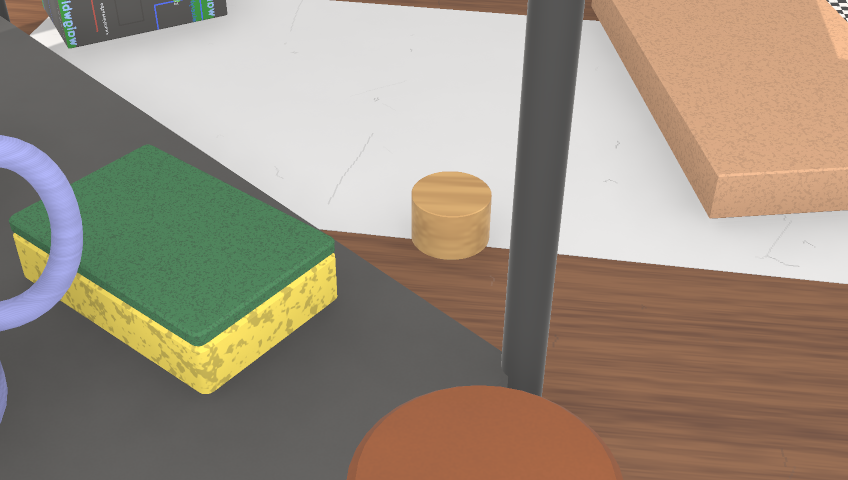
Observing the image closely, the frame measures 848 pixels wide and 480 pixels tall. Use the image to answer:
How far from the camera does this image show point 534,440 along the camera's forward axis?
216mm

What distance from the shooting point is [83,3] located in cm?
57.9

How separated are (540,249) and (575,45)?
69mm

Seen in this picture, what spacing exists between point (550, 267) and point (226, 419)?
0.118m

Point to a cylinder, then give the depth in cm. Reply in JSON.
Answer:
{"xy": [450, 215], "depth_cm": 42.8}

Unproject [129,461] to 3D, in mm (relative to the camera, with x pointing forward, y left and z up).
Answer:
(332, 93, -70)

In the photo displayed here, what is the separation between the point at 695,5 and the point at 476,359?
308 mm

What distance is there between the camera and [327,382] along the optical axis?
1.184 ft

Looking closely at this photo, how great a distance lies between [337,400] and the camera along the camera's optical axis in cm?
35.4

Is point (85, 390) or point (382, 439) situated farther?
point (85, 390)

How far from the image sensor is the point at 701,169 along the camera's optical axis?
18.57 inches

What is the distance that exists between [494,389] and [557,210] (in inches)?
4.16

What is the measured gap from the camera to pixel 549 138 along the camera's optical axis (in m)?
0.303

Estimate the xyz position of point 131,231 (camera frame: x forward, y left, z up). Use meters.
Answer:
(0.380, 0.106, 0.003)

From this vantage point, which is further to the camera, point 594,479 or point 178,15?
point 178,15

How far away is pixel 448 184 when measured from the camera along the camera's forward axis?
446 millimetres

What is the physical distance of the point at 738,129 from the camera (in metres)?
0.482
